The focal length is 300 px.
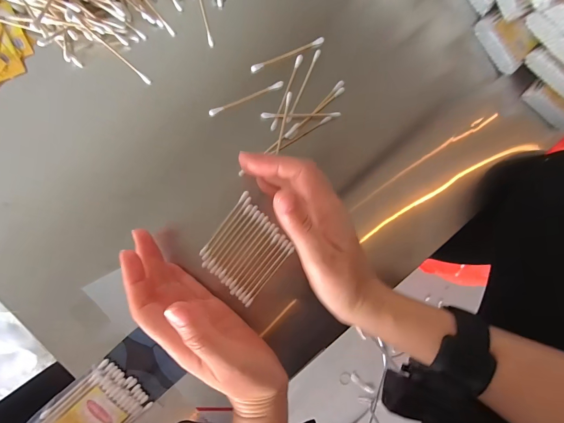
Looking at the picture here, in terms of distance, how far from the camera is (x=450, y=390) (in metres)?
0.219

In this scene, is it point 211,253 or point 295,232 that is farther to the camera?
point 211,253

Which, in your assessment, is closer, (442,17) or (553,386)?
(553,386)

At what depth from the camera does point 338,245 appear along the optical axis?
20.6 centimetres

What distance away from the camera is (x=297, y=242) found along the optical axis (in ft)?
0.658

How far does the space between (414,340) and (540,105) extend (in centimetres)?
26.8

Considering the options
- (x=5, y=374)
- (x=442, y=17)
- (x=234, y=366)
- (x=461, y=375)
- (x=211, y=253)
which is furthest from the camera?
(x=5, y=374)

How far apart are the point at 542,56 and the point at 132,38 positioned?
1.214 feet

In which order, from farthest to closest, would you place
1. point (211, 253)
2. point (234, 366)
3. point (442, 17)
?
point (442, 17) → point (211, 253) → point (234, 366)

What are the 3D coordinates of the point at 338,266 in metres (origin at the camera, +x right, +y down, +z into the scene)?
(0.038, 0.037, 0.201)

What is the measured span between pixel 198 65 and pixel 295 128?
0.894 ft

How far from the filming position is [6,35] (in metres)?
0.253

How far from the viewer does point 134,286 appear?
0.713ft

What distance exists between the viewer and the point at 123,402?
270 millimetres

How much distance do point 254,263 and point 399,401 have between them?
0.525 feet

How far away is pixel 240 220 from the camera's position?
0.279 m

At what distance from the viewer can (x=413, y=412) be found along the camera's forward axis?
0.230 meters

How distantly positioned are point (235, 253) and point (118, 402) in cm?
16.6

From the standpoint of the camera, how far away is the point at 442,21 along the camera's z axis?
330 millimetres

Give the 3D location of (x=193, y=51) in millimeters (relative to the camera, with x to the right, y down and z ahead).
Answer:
(-130, -235, 445)

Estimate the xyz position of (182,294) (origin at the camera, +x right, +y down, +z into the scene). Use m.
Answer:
(-0.082, 0.068, 0.248)

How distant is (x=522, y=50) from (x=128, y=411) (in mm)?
493

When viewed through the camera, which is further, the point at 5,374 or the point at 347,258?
the point at 5,374
